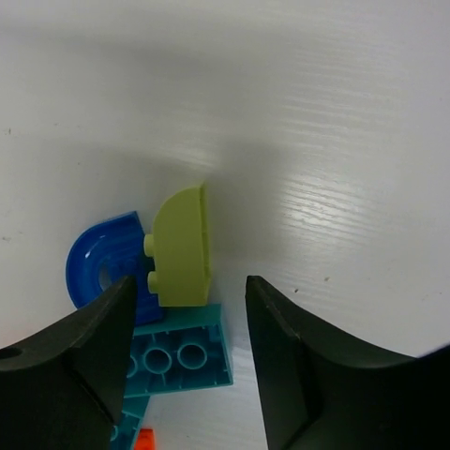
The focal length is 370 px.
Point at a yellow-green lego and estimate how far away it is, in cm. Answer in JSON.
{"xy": [176, 244], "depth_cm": 14.9}
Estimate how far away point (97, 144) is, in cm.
16.7
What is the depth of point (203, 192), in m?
0.16
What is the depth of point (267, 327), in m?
0.10
